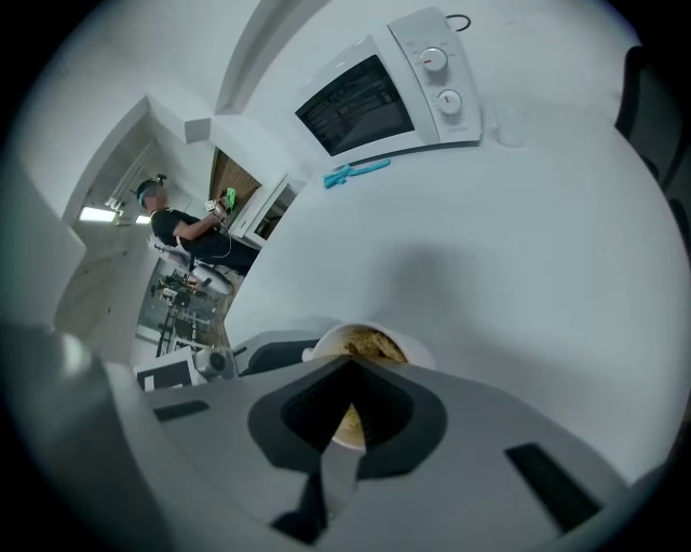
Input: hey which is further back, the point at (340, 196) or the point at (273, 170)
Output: point at (273, 170)
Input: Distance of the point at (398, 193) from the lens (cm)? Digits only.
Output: 27.5
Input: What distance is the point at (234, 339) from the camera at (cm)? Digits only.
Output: 38.3
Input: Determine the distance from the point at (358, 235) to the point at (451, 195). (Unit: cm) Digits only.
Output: 16.6
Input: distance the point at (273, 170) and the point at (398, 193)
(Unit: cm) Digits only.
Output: 131.9
